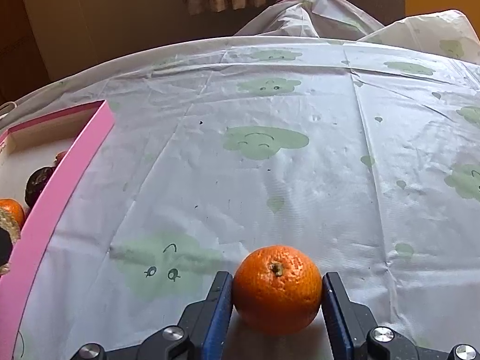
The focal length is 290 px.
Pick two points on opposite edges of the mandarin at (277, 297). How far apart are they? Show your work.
True size ≈ 3.8 cm
Opposite edges: (277, 245), (277, 335)
Size in pixels = 335 − 245 = 90 px
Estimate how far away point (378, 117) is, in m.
0.240
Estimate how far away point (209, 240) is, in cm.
16.2
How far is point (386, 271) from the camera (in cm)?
14.1
